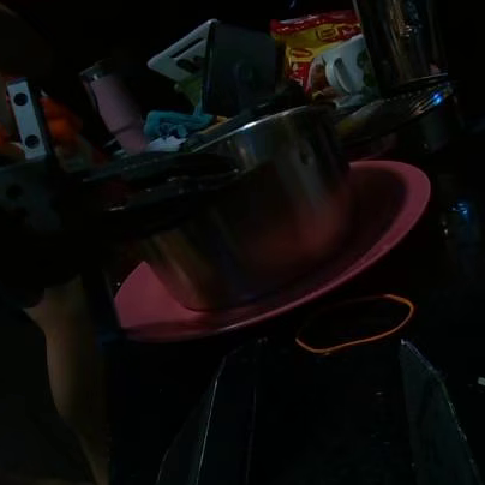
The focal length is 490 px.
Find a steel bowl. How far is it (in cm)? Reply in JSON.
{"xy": [279, 219], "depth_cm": 25.7}
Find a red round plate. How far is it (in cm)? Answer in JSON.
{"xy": [391, 191], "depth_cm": 31.1}
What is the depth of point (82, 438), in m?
0.731
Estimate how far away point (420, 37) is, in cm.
41.4
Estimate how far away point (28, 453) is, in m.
0.897
